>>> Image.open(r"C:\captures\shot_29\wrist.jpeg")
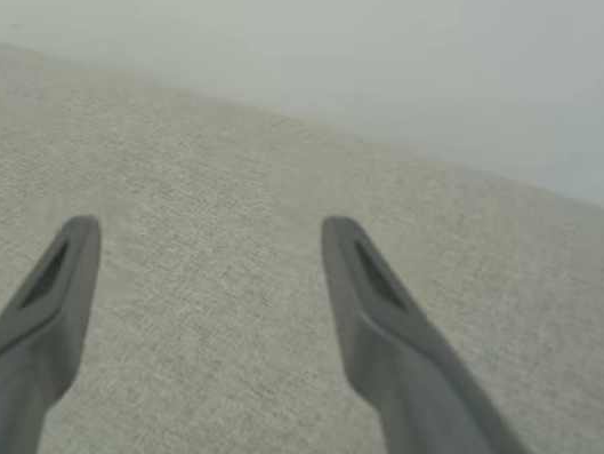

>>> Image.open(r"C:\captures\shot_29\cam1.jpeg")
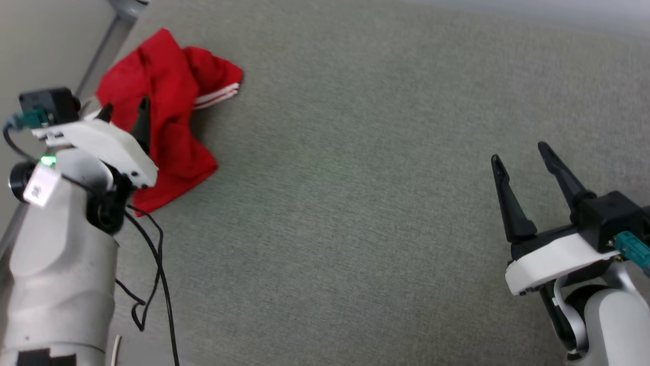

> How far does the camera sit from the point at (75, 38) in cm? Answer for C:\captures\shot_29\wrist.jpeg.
Somewhere near 61.6 cm.
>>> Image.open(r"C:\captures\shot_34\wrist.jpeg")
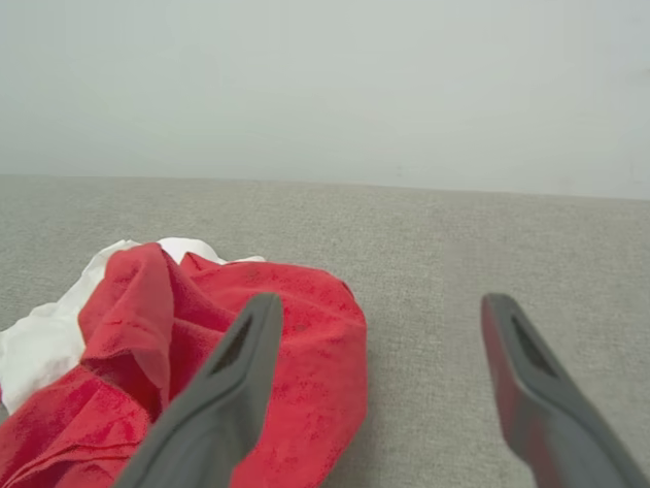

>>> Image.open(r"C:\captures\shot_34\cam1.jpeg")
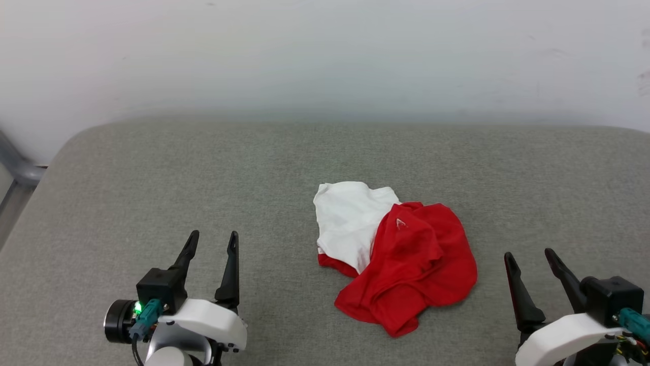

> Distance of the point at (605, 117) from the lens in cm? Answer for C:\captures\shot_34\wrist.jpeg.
It's about 53.2 cm away.
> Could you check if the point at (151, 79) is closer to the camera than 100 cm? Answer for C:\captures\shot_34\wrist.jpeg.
yes
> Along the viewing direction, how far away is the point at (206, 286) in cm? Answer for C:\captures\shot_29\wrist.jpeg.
23.0 cm, roughly.
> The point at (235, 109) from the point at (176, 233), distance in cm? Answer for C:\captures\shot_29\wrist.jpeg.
Approximately 15.5 cm.
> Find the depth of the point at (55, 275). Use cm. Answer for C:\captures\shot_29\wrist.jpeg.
The point at (55, 275) sits about 8.6 cm away.
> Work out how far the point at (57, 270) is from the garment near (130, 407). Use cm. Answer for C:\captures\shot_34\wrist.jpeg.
Approximately 22.2 cm.
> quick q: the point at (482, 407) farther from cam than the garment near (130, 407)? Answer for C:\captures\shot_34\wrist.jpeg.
yes
